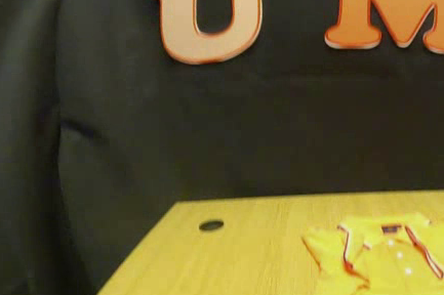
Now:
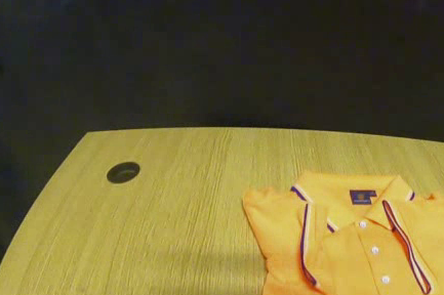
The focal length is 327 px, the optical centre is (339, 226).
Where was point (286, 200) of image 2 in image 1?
[334, 233]
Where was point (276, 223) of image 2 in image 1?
[326, 245]
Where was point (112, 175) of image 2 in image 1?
[202, 228]
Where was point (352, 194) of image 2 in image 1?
[383, 227]
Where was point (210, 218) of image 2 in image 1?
[279, 248]
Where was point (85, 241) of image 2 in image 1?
[182, 263]
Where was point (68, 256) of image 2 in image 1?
[167, 272]
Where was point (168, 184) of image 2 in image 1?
[246, 230]
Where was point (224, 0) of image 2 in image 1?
[270, 99]
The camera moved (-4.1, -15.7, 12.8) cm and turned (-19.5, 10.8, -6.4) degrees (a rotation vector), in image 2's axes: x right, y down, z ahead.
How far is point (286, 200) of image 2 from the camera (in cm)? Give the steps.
In image 1: (334, 233)
Lens distortion: too large to triangulate
Depth ~ 44.6 cm
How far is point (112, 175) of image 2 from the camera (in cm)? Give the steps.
In image 1: (202, 228)
Lens distortion: too large to triangulate
Depth ~ 43.9 cm
